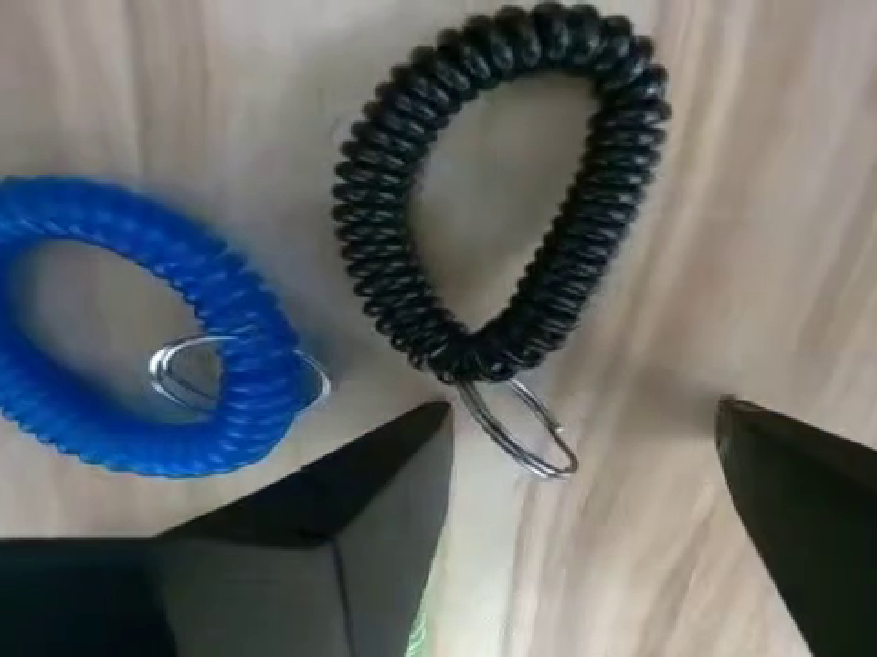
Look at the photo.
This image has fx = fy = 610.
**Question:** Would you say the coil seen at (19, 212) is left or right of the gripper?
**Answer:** Left

